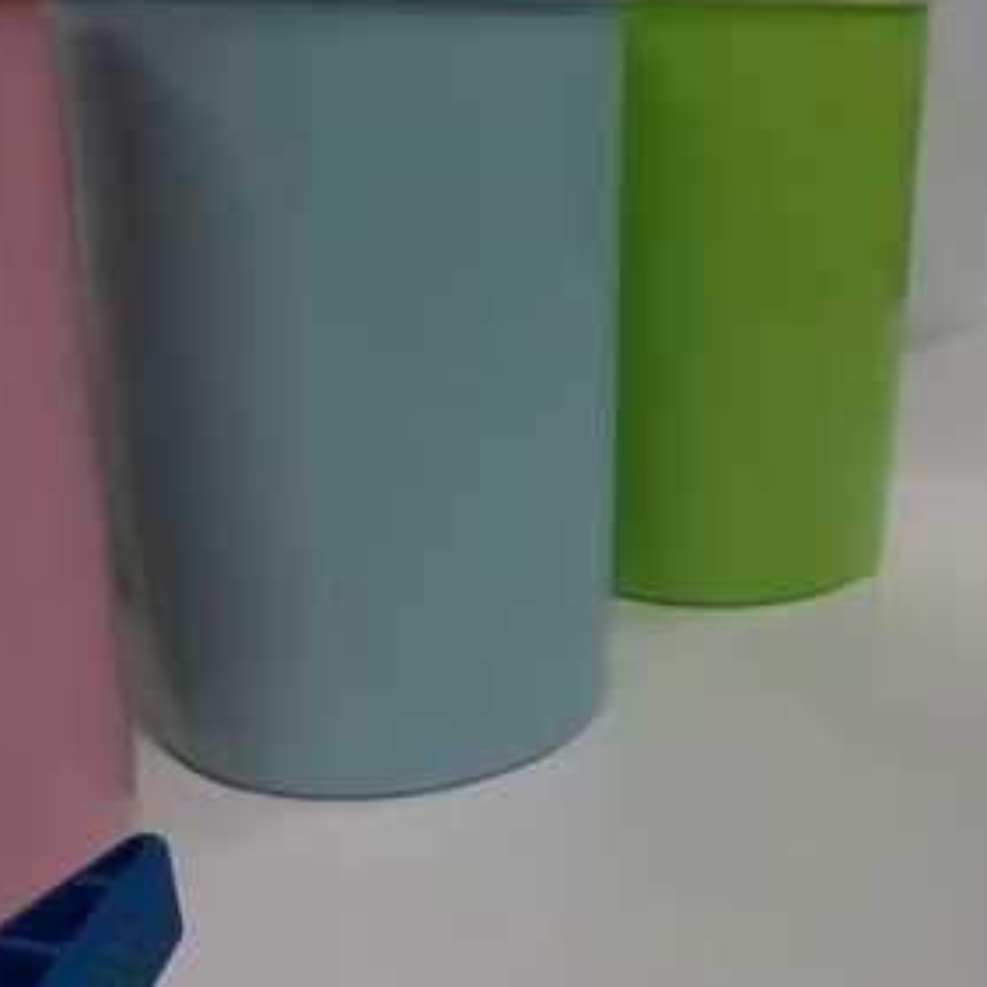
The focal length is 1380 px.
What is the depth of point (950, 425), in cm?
74.5
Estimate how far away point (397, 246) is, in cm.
34.2
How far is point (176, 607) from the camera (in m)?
0.388
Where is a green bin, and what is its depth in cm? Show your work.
Location: (764, 190)
Endpoints: (762, 601), (777, 2)
Size in pixels = √((777 - 762)² + (601 - 2)²) = 599 px
Real size ≈ 21.6 cm
Depth = focal length × real size / size in pixels = 1380 × 21.6 / 599 = 49.8 cm
